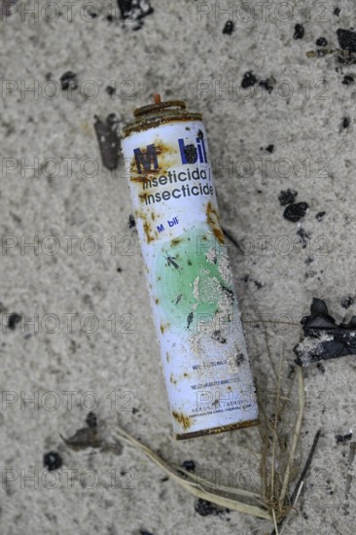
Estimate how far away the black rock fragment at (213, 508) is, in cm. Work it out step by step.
Opposite edges: (195, 501), (229, 513)
Actual size ≈ 2.2 cm
Apparent size = √((229 − 195)² + (513 − 501)²) = 36 px
Focal length ≈ 1580 px
Depth = focal length × actual size / apparent size = 1580 × 2.2 / 36 = 96.6 cm
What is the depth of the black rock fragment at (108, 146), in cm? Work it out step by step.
Opposite edges: (104, 119), (112, 171)
Actual size ≈ 3.4 cm
Apparent size = √((112 − 104)² + (171 − 119)²) = 53 px
Depth = focal length × actual size / apparent size = 1580 × 3.4 / 53 = 101.4 cm
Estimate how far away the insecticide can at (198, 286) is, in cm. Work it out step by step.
Opposite edges: (155, 94), (217, 431)
Actual size ≈ 20.3 cm
Apparent size = √((217 − 155)² + (431 − 94)²) = 343 px
Depth = focal length × actual size / apparent size = 1580 × 20.3 / 343 = 93.5 cm
